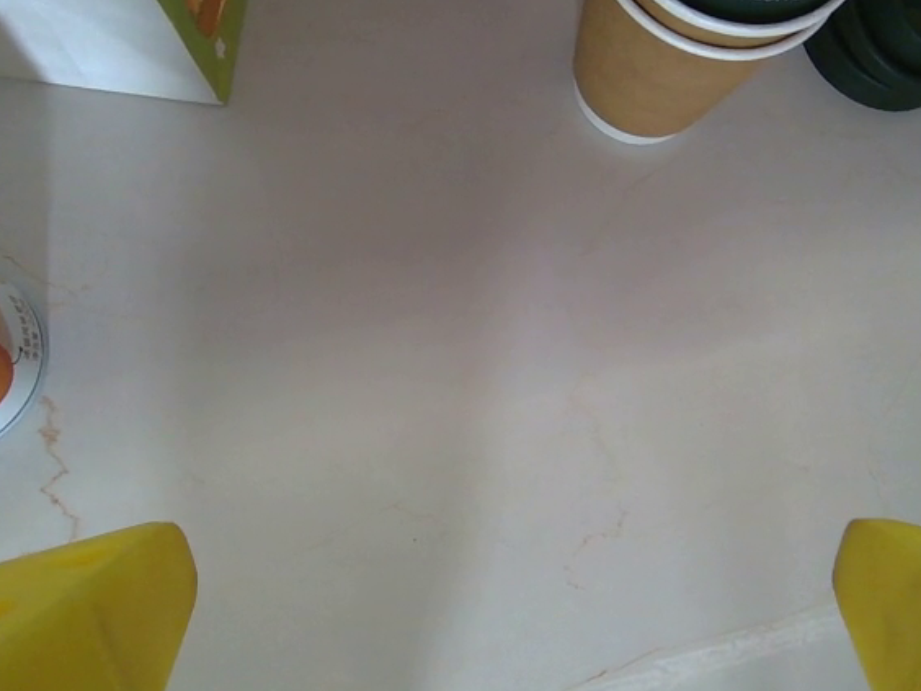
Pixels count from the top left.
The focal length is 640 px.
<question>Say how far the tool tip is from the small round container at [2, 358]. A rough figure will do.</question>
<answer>About 9 in</answer>
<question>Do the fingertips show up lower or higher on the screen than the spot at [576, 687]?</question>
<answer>Higher</answer>
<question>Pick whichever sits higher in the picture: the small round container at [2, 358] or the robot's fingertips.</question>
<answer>The small round container at [2, 358]</answer>
